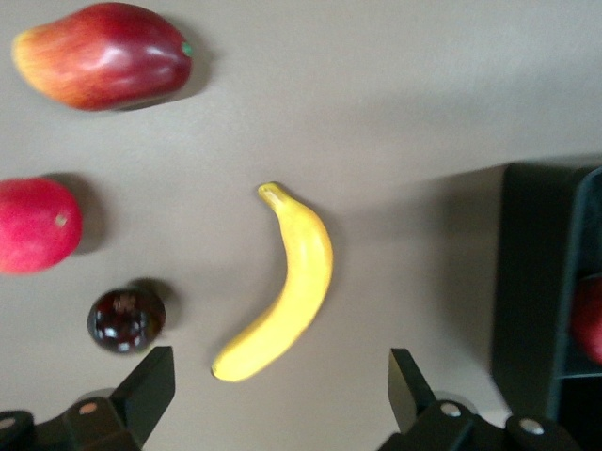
Ranking the point at (383,385) and the dark round fruit near (124,318) by distance from the camera, which comes out farther? Tell me briefly.
The point at (383,385) is more distant.
what is distance of the point at (488,70) to the camera
Tell me briefly.
286 mm or so.
So how far away from us is the point at (442,141) in this picture? Tell me briefly.
The camera is 302 mm from the point at (442,141).
Which is more close to camera, the point at (448,35) or the point at (190,398)? Tell me briefly.
Looks like the point at (448,35).
Depth ordering question: the point at (230,288) in front of the point at (447,427) relative to the camera? (yes/no)
No
